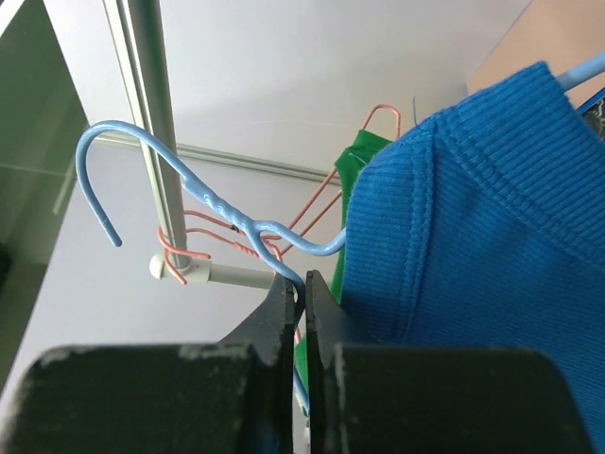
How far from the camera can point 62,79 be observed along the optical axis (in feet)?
8.038

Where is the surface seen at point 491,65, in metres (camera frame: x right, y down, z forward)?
(0.380, -0.340, 0.754)

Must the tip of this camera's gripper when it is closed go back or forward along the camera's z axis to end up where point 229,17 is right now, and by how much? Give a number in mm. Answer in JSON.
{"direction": "forward", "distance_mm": 553}

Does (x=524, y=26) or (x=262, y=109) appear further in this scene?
(x=262, y=109)

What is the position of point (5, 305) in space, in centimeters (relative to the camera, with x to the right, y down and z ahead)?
(-177.9, 44.3, 216.2)

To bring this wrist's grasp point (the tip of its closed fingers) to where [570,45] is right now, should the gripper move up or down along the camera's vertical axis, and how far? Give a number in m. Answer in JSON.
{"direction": "up", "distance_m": 0.311}

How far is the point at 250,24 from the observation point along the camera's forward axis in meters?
0.713

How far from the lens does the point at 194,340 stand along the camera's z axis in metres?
0.903

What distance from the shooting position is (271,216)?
108.2 cm

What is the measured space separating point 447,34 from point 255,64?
1.299ft

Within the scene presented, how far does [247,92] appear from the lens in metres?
0.870

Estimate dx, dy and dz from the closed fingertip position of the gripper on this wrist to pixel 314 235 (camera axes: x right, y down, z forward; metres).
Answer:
(0.026, -0.008, 0.945)

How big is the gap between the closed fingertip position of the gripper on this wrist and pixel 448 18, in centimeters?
73.8

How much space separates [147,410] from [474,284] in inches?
4.56

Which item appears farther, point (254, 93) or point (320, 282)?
point (254, 93)

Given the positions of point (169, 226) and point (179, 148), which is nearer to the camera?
point (169, 226)

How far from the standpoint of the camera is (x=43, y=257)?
227.9cm

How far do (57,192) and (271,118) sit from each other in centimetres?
214.6

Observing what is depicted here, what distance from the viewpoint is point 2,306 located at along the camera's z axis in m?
2.156

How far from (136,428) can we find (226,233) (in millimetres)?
1020

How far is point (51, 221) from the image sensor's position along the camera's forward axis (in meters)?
2.354

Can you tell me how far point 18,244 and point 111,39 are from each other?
6.916ft

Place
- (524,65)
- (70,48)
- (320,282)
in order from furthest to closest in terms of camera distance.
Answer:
(70,48)
(524,65)
(320,282)

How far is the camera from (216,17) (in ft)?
2.307

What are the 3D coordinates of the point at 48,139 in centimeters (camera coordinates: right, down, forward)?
(-166.4, -59.1, 236.4)

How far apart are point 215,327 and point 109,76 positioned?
640mm

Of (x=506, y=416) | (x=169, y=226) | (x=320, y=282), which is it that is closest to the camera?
(x=506, y=416)
